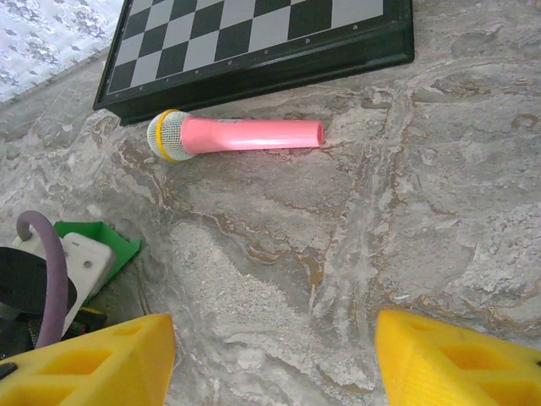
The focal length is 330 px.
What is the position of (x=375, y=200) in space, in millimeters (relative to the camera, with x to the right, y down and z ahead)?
(79, -3, 251)

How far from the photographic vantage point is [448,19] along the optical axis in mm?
268

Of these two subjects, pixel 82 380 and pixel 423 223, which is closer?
pixel 82 380

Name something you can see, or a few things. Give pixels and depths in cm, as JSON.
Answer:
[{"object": "table", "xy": [439, 220], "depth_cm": 22.7}]

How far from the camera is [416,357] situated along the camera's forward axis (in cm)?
6.9

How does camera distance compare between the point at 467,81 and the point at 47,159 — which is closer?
the point at 467,81

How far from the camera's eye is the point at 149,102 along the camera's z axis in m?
0.374

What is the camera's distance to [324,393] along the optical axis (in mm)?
227

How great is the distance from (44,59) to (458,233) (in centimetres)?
66.1

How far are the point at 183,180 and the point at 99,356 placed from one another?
29.1cm

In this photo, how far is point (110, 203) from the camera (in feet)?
1.294

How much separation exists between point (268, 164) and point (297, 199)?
0.047 m

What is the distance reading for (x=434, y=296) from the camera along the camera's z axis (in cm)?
21.4

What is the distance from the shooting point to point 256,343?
260 mm

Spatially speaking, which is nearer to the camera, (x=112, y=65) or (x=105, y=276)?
(x=105, y=276)

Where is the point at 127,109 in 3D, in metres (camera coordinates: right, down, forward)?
(-0.174, -0.113, 0.394)

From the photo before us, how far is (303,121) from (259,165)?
0.061 metres

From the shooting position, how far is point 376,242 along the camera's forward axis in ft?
0.793
